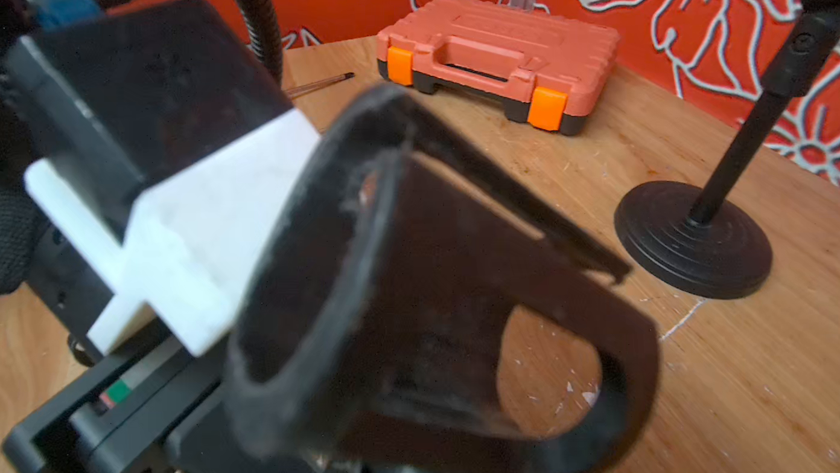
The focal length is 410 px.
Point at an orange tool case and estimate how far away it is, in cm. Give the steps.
Location: (499, 57)
Endpoints: (381, 30), (605, 86)
Size in the image = sqrt((605 - 381)**2 + (86 - 30)**2) = 231 px
Actual size ~ 27.5 cm
Depth = focal length * actual size / size in the image = 410 * 27.5 / 231 = 48.8 cm
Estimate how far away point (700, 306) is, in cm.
29.6
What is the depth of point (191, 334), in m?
0.066
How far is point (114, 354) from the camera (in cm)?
10.9
